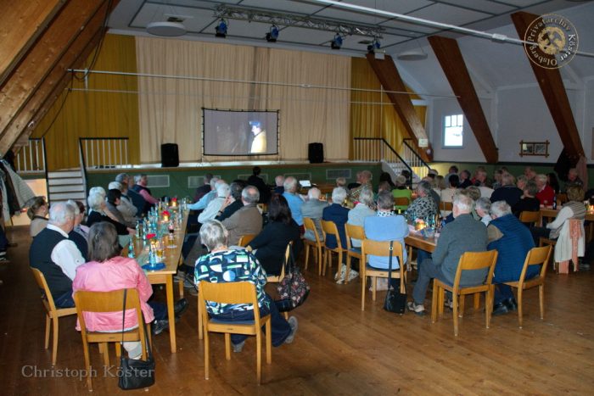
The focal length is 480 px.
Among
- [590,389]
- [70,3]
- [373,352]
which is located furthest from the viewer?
[70,3]

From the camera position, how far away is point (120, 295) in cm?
328

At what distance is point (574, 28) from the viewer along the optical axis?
10227 mm

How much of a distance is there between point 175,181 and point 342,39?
231 inches

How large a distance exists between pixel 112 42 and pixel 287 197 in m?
7.93

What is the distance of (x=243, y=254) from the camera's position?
3543mm

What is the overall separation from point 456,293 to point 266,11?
841 cm

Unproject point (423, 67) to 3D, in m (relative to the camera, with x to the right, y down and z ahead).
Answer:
(4.03, -4.15, 15.17)

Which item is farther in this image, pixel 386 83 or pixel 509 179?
pixel 386 83

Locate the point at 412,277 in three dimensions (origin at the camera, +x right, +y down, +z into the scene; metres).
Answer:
(1.55, 1.06, 6.38)

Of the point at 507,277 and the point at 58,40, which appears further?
the point at 58,40

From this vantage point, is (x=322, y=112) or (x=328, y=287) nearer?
(x=328, y=287)

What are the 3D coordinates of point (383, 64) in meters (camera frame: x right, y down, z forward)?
(2.70, -4.18, 14.98)

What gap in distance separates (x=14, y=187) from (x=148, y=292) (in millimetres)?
5567

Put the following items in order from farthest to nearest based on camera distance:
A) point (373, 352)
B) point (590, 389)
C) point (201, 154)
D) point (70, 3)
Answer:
1. point (201, 154)
2. point (70, 3)
3. point (373, 352)
4. point (590, 389)

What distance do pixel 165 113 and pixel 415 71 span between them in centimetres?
809

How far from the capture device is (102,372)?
3.81 meters

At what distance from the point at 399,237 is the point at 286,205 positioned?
1.30 m

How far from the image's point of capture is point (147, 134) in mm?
13102

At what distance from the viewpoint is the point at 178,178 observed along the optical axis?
12.7 m

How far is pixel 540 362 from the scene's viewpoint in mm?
3908

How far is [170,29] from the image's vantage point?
8195 millimetres

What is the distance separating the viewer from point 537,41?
33.4 ft
